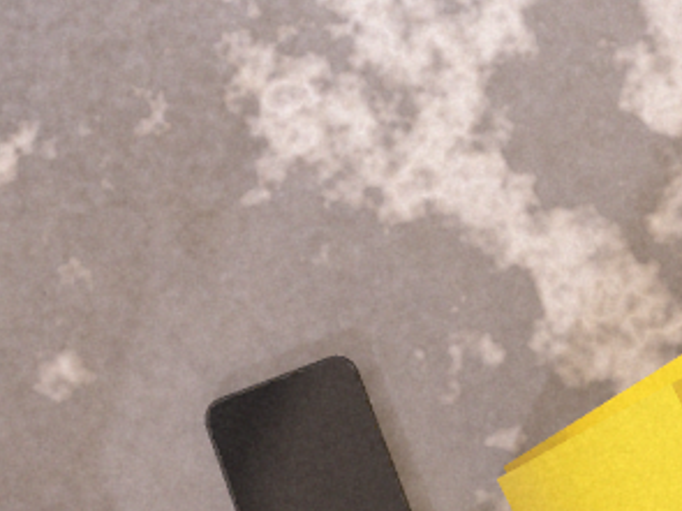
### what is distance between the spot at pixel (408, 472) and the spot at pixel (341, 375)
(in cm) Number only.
5.0

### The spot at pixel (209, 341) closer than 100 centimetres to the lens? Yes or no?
yes

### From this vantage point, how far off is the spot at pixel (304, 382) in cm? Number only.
65.9

